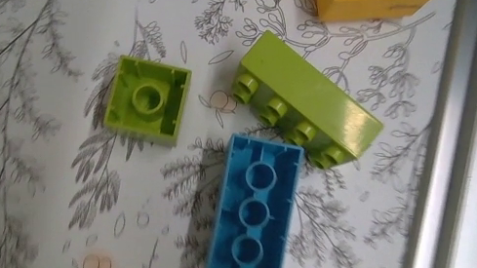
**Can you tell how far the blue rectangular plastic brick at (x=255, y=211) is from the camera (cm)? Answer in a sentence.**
The distance between the lens and the blue rectangular plastic brick at (x=255, y=211) is 16.5 centimetres.

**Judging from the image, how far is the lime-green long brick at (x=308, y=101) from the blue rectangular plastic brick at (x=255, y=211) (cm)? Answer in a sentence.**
The distance from the lime-green long brick at (x=308, y=101) to the blue rectangular plastic brick at (x=255, y=211) is 5.1 centimetres.

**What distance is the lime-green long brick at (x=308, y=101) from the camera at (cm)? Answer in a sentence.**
From the viewpoint of this photo, the lime-green long brick at (x=308, y=101) is 15.6 centimetres away.

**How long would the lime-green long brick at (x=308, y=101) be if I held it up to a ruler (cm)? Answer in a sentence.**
Taking its longest dimension, the lime-green long brick at (x=308, y=101) measures about 6.3 centimetres.

